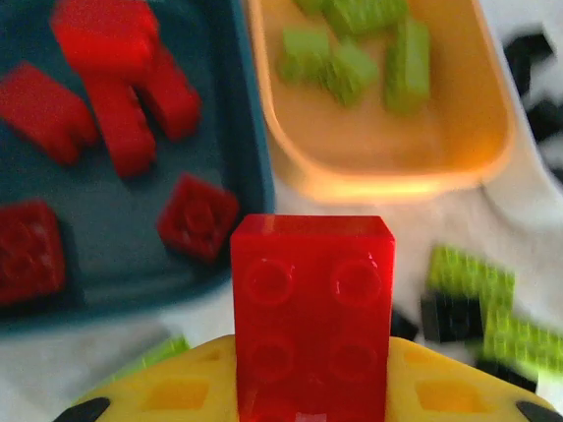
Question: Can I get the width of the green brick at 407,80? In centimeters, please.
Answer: roughly 3.4 cm

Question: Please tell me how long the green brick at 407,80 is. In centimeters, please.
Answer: roughly 7.3 cm

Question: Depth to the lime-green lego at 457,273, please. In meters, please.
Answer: roughly 0.265 m

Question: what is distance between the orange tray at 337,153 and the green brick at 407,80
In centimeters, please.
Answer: roughly 7.2 cm

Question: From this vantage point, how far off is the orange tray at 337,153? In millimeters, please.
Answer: roughly 279 mm

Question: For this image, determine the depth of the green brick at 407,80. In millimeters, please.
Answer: roughly 274 mm

